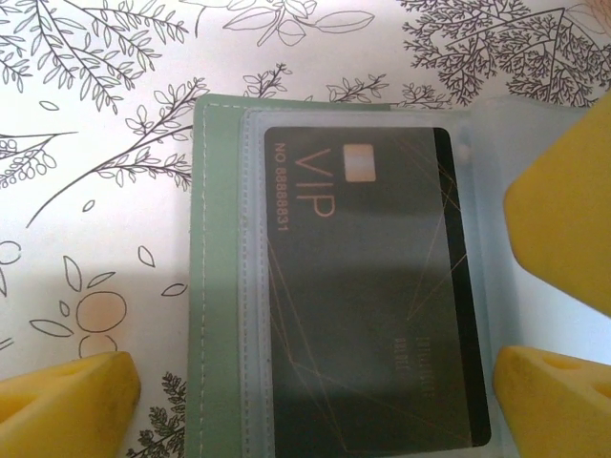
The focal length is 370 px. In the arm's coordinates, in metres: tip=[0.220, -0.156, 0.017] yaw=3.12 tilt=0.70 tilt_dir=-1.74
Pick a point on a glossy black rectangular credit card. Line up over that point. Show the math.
Glossy black rectangular credit card: pixel (371, 286)
Where the gripper would land: (315, 365)
Gap right in the picture ~ 0.015 m
Gap up in the picture ~ 0.019 m
Picture right, in the arm's axes = (cos(yaw), sin(yaw)) = (cos(3.12), sin(3.12)) = (-1.000, 0.022)
Picture up, in the arm's axes = (-sin(yaw), cos(yaw)) = (-0.022, -1.000)
Move = gap right * picture right + gap up * picture up = 0.015 * (-1.000, 0.022) + 0.019 * (-0.022, -1.000) = (-0.015, -0.019) m
Goal = tip + move = (0.220, -0.156) + (-0.015, -0.019) = (0.205, -0.175) m
Length of the move = sqrt((-0.015)**2 + (-0.019)**2) = 0.024 m
Lined up already (within 0.02 m)? 0.024 >= 0.02, so no
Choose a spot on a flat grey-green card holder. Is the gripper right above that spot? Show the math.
Flat grey-green card holder: pixel (219, 286)
Where the gripper would land: (315, 365)
Gap right in the picture ~ -0.024 m
Gap up in the picture ~ 0.019 m
Picture right, in the arm's axes = (cos(yaw), sin(yaw)) = (cos(3.12), sin(3.12)) = (-1.000, 0.022)
Picture up, in the arm's axes = (-sin(yaw), cos(yaw)) = (-0.022, -1.000)
Move = gap right * picture right + gap up * picture up = -0.024 * (-1.000, 0.022) + 0.019 * (-0.022, -1.000) = (0.024, -0.020) m
Goal = tip + move = (0.220, -0.156) + (0.024, -0.020) = (0.244, -0.176) m
Length of the move = sqrt(0.024**2 + (-0.020)**2) = 0.031 m
Lined up (within 0.02 m)? 0.031 >= 0.02, so no
